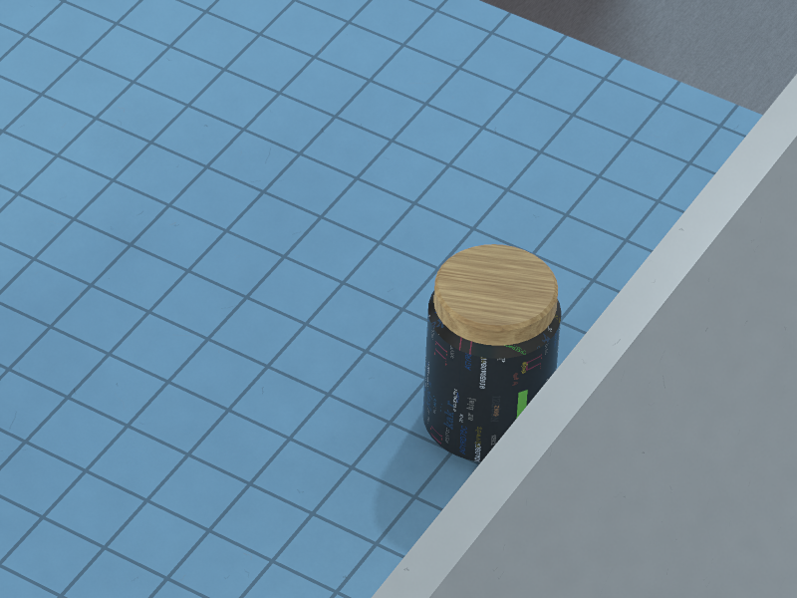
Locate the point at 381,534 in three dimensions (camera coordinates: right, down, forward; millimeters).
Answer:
(-9, 127, 1825)

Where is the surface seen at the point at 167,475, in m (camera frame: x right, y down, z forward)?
(-0.126, 0.096, 1.851)

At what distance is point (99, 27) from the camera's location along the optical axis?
212.0 cm

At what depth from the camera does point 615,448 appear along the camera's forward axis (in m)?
1.539

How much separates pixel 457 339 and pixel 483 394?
0.036 meters

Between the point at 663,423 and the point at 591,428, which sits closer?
the point at 591,428

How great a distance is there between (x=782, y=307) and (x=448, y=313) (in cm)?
19.3

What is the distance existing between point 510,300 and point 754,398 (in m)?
0.155

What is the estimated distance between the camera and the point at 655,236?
6.557ft

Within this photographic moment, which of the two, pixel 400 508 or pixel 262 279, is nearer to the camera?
pixel 400 508

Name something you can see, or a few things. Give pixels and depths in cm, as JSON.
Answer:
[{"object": "jar", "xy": [487, 345], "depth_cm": 180.0}]

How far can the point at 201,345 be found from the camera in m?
1.923

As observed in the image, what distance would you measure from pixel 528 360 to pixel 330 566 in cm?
15.2

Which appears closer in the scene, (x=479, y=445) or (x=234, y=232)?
(x=479, y=445)

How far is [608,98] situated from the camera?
208.6 centimetres

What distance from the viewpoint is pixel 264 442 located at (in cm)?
187.1

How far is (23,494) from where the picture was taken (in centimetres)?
183.8

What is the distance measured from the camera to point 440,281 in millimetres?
1812
